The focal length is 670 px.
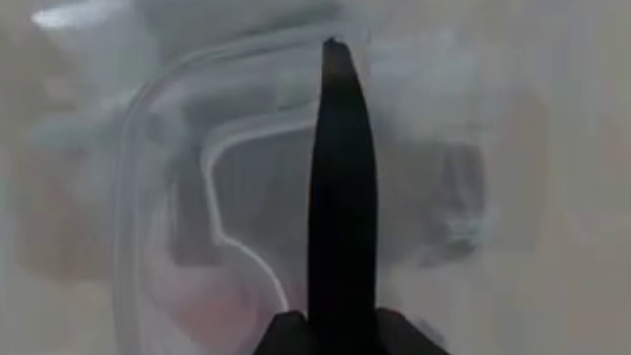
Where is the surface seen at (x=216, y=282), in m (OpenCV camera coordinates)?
(-0.045, 0.048, 0.298)

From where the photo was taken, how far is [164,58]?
279mm

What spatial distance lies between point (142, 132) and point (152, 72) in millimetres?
26

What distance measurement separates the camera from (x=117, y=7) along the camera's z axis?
27.4 centimetres

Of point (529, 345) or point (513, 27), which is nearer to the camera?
point (513, 27)

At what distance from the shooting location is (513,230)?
0.300 metres

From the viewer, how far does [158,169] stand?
0.942ft

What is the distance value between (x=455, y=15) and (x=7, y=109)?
0.193 metres

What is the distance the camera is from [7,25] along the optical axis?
273 mm

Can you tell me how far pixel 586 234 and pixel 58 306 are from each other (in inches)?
9.57

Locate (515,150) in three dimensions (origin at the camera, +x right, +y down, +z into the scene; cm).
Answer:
(8.6, -1.1, 29.2)

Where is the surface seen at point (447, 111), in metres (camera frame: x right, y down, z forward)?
(0.056, -0.027, 0.288)

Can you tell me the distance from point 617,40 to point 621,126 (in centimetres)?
3.6

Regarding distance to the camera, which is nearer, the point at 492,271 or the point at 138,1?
the point at 138,1

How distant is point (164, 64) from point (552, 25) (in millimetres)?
161

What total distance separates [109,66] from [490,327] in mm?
207

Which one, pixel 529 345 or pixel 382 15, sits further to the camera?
pixel 529 345

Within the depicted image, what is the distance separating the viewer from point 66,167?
286mm

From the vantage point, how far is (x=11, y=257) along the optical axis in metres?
0.293

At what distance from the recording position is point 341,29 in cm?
27.9

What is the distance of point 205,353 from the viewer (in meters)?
0.304
